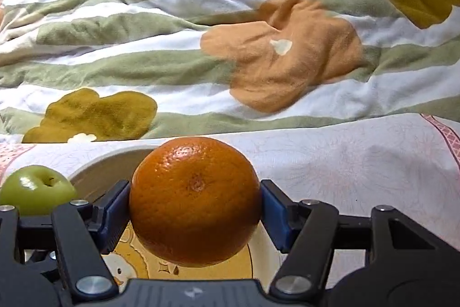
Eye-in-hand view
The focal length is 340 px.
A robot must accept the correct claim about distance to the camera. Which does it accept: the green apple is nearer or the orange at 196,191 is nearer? the orange is nearer
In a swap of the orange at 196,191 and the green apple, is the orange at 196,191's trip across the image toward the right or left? left
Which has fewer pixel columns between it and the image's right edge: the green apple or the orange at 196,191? the orange
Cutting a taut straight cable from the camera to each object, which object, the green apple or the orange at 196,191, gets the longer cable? the green apple
